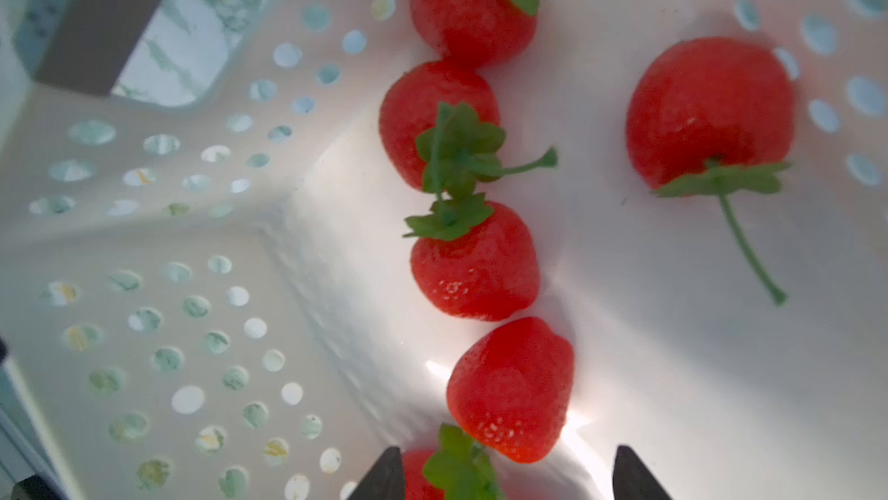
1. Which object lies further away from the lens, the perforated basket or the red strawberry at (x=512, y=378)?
the perforated basket
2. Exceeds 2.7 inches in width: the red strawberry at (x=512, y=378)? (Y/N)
N
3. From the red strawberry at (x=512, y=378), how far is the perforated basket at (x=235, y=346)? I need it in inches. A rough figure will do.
~5 inches
